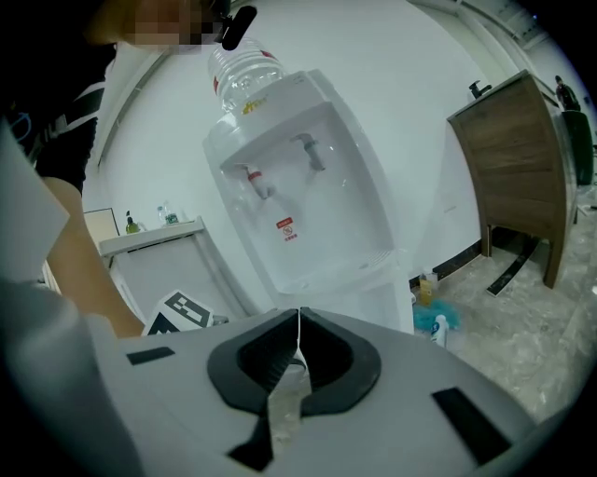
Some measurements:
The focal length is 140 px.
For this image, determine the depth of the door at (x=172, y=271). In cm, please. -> About 49.8 cm.
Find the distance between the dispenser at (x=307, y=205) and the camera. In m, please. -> Roughly 0.269 m from the viewpoint.
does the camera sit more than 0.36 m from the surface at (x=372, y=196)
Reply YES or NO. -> NO.
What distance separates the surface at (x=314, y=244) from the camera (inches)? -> The camera is 11.1 in from the surface at (x=314, y=244).
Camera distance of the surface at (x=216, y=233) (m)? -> Roughly 0.671 m from the viewpoint.
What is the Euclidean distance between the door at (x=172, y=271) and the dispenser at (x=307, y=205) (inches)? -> About 26.2 in apart.
